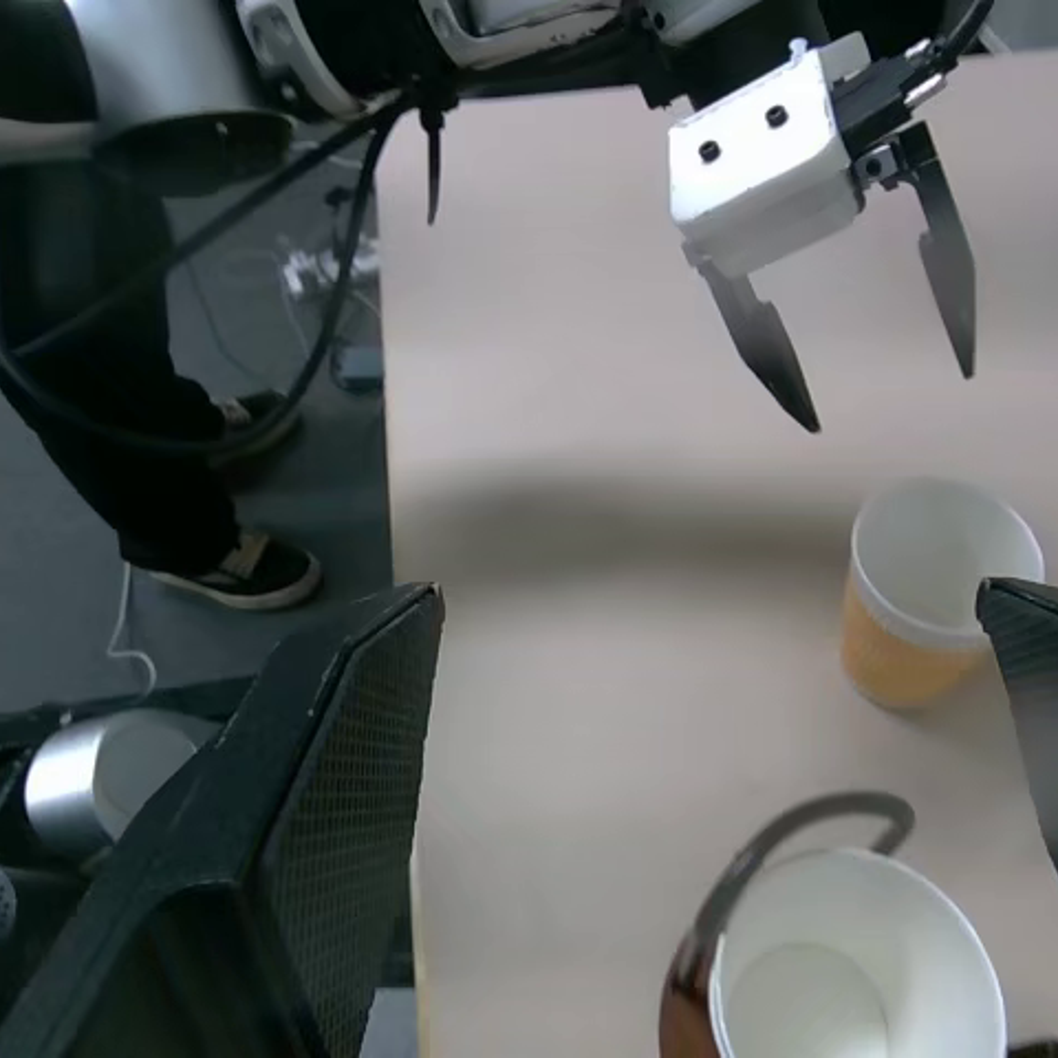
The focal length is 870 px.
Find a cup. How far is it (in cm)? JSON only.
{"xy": [929, 538], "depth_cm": 35.1}
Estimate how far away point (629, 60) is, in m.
0.27
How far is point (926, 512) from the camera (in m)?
0.35
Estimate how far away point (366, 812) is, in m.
0.08
